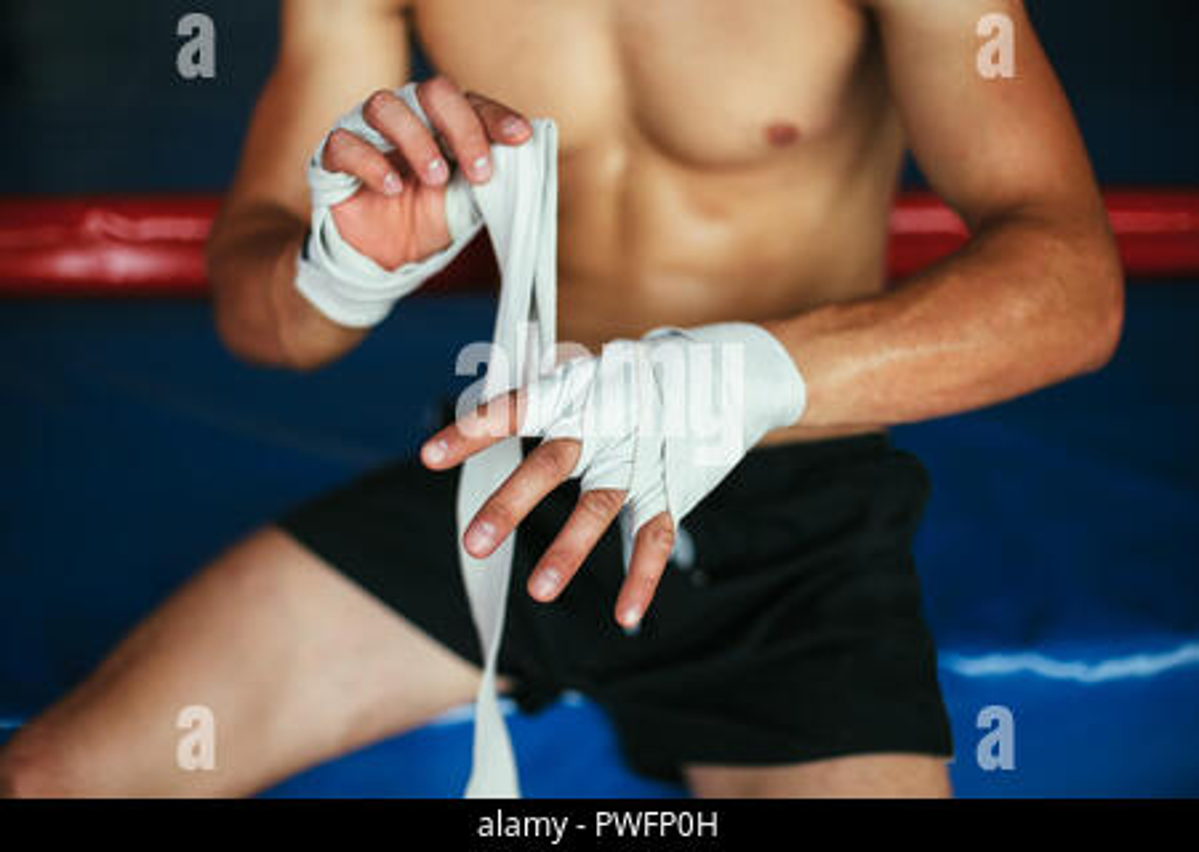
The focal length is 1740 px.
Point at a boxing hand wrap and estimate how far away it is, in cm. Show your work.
Location: (667, 411)
Edge pixels: (526, 435), (803, 379)
Apparent size = sqrt((803 - 526)^2 + (435 - 379)^2) = 283 px
True size: about 15.4 cm
Distance from the camera = focal length * true size / apparent size = 1740 * 15.4 / 283 = 94.7 cm
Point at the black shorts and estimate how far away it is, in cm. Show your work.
Location: (718, 616)
Edge pixels: (281, 520), (931, 642)
Apparent size = sqrt((931 - 281)^2 + (642 - 520)^2) = 661 px
True size: about 44.8 cm
Distance from the camera = focal length * true size / apparent size = 1740 * 44.8 / 661 = 117.9 cm
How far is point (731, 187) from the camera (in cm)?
121.3
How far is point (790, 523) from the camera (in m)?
1.199
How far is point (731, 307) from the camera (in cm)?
124.3
